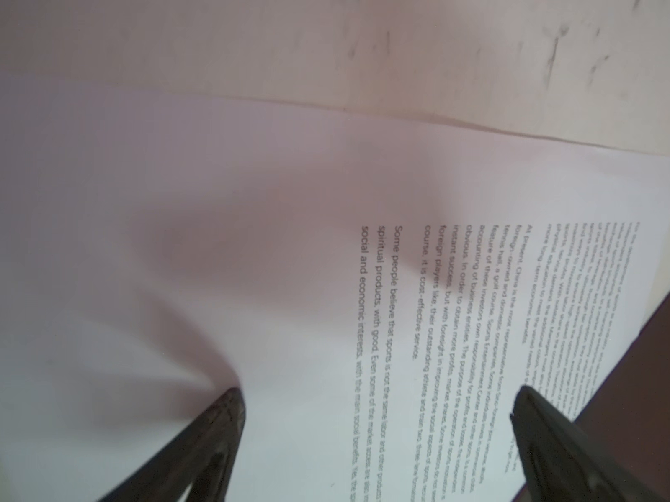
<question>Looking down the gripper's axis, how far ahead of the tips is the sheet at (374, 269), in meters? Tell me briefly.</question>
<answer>Estimated 0.029 meters.</answer>
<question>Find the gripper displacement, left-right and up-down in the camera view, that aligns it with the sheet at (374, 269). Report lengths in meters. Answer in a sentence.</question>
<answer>It needs 0.001 meters to the right and 0.033 meters up.</answer>
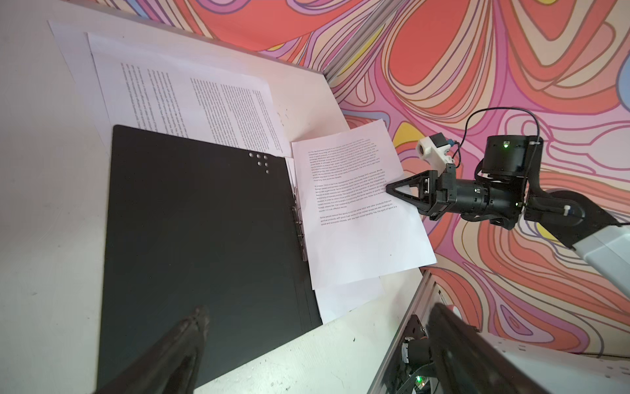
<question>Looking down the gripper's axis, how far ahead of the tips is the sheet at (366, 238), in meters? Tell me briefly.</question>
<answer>Estimated 0.274 meters.</answer>
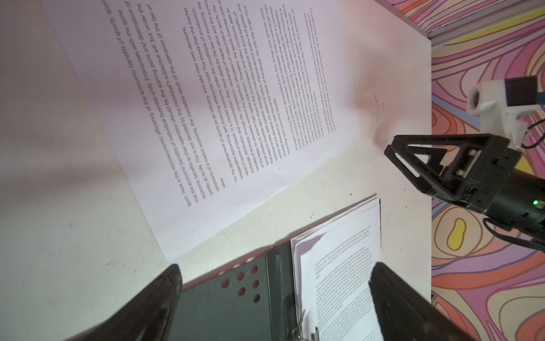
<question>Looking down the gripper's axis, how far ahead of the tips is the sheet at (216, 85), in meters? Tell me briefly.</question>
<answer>Estimated 0.122 meters.</answer>
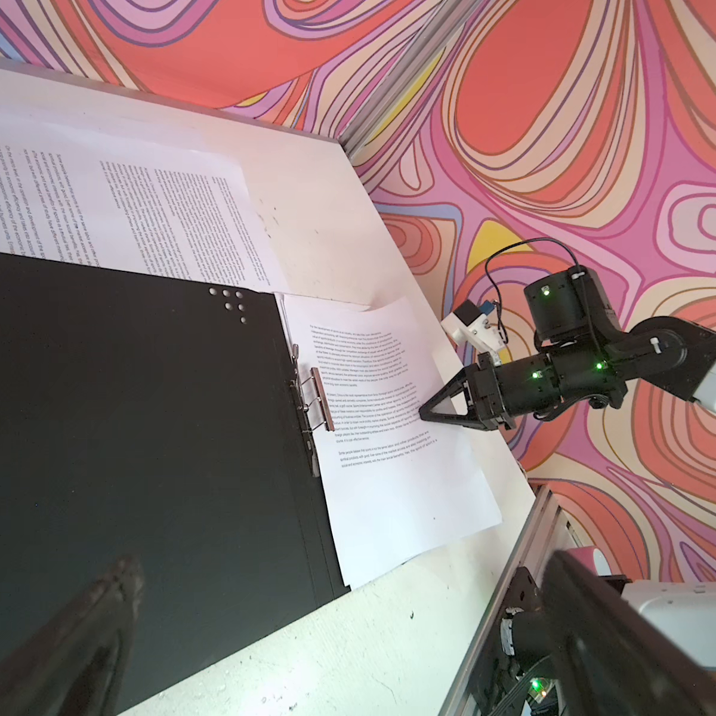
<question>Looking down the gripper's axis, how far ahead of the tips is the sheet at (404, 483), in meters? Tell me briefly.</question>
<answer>Estimated 0.310 meters.</answer>
